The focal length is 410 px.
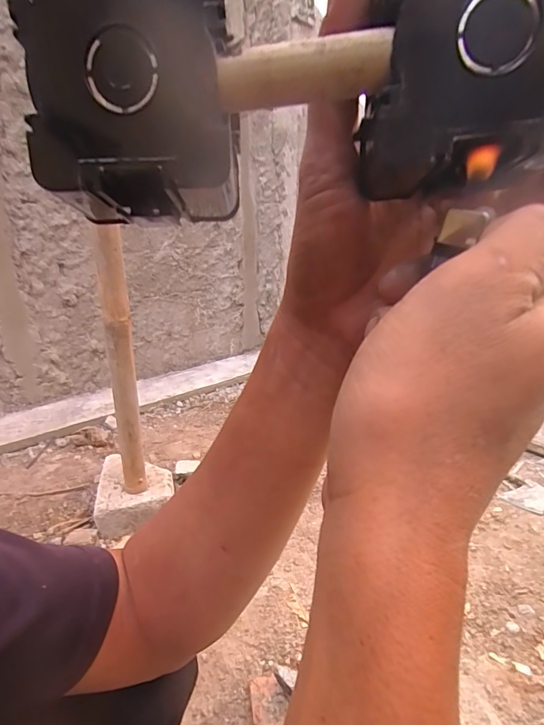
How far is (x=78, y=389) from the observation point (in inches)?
69.32

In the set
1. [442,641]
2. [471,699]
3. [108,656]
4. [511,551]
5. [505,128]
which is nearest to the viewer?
[442,641]

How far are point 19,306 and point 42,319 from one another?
91 millimetres

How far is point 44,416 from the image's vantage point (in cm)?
155.1

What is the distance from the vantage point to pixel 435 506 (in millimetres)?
103

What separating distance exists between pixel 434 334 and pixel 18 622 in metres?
0.24

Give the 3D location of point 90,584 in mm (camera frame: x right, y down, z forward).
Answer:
(-113, 139, 227)

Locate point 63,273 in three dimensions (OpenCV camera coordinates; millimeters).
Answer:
(-827, -323, 1618)

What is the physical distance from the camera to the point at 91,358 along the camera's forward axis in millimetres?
1785

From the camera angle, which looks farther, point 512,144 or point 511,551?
point 511,551

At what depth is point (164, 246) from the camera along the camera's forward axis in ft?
6.08

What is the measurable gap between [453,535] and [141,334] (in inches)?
75.90

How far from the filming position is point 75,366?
174.1cm

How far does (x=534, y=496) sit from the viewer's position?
3.656 feet

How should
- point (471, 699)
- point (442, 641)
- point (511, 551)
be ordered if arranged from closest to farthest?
point (442, 641) < point (471, 699) < point (511, 551)

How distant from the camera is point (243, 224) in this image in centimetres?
211.0

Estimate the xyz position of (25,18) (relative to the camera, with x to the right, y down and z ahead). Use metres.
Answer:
(-0.078, -0.104, 0.140)

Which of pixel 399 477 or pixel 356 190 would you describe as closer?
pixel 399 477

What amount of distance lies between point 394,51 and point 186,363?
1975 millimetres

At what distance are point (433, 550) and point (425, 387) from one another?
1.63 inches

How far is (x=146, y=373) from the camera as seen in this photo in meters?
1.95

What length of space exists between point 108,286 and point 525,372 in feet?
2.84

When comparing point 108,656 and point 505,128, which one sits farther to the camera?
point 108,656
